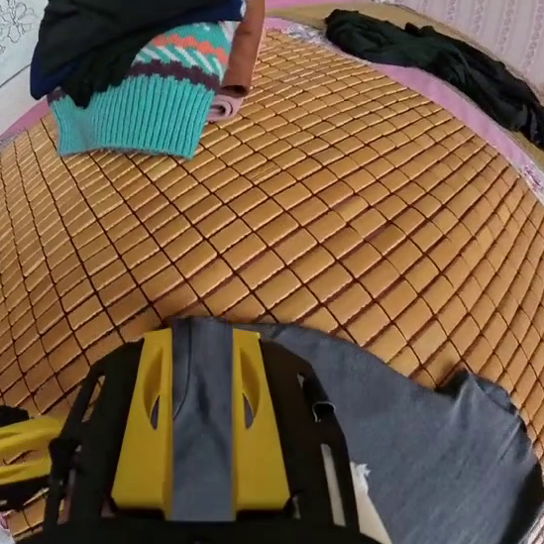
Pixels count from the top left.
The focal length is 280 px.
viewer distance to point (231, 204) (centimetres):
28
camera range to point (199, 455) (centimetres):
17
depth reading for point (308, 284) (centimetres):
24
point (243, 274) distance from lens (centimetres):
24
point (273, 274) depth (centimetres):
24
